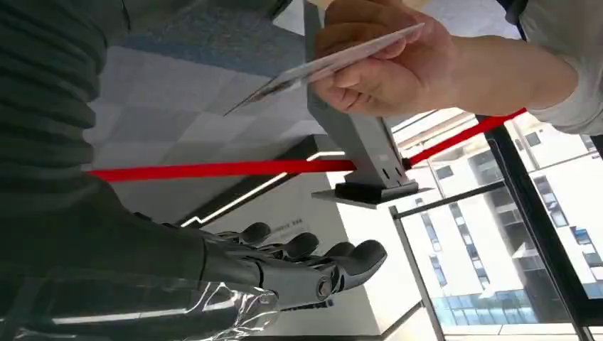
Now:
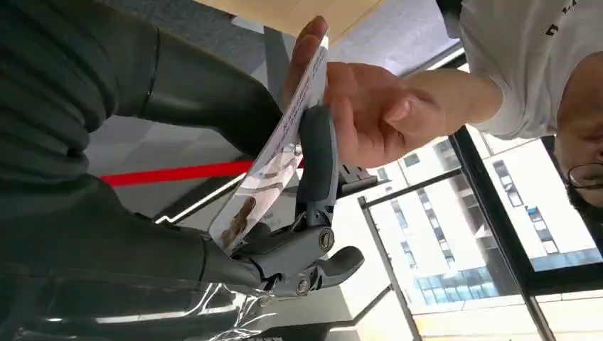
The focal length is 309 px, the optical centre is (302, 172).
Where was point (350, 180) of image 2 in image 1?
[390, 185]
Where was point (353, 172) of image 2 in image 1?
[393, 177]
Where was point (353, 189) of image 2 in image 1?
[394, 195]
